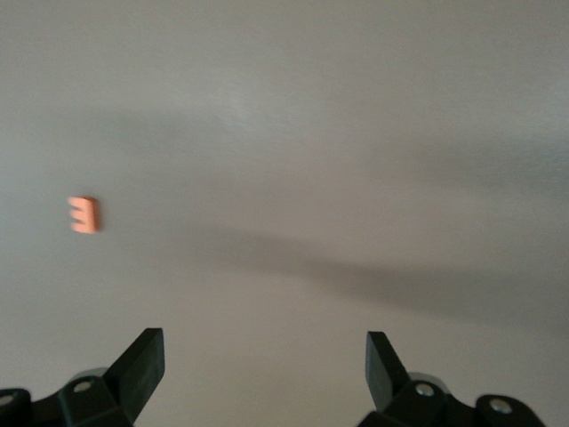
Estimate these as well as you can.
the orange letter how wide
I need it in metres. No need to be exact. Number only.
0.02
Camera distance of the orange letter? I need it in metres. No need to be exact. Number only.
0.30
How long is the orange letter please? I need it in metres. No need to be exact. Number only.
0.03
